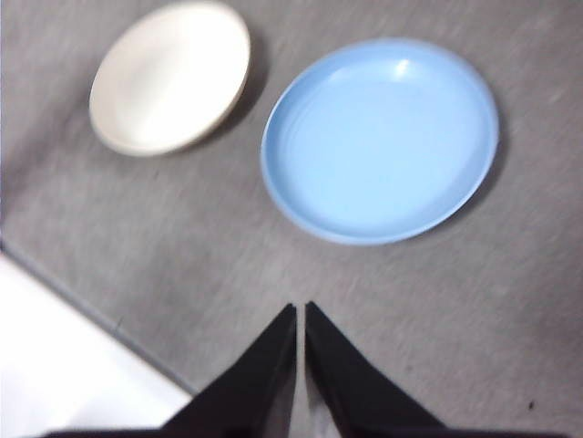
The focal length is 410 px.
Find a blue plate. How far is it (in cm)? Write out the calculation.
Location: (382, 139)
Opposite edges: (260, 165), (498, 118)
Size in the image = √((498 − 260)² + (165 − 118)²) = 243 px
Actual size ≈ 20.3 cm
Distance = focal length × actual size / size in the image = 410 × 20.3 / 243 = 34.3 cm
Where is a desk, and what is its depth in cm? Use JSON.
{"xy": [183, 275], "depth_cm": 39.2}
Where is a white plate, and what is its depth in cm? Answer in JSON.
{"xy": [170, 77], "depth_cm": 48.0}
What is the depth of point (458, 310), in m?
0.312
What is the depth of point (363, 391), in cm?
7.6
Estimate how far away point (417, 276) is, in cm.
32.9
